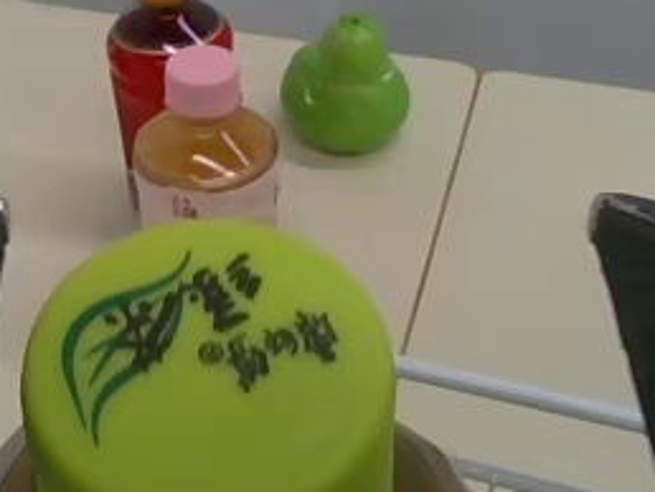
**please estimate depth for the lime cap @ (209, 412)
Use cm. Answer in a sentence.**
I'd estimate 7.4cm.

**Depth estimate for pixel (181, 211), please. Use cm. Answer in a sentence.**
I'd estimate 41.1cm.

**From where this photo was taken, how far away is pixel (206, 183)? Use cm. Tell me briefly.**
40.5cm or so.

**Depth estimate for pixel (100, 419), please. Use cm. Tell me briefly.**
Somewhere near 7.4cm.

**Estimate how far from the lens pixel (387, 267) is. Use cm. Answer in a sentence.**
It's about 51.6cm away.

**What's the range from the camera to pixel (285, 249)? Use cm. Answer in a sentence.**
Its depth is about 8.4cm.

